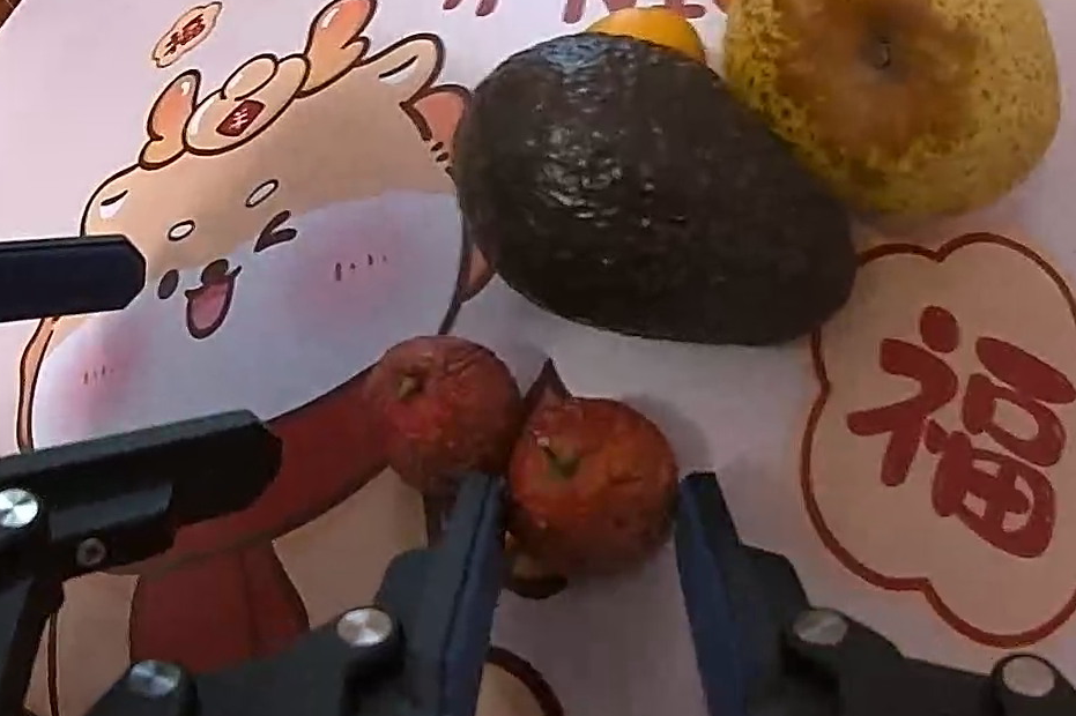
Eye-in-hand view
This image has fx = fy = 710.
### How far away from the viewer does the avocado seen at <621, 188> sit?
11.7 centimeters

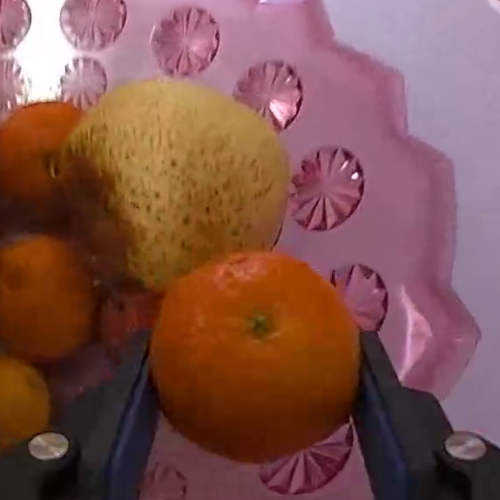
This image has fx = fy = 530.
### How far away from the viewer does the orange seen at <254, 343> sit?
9.3 centimeters

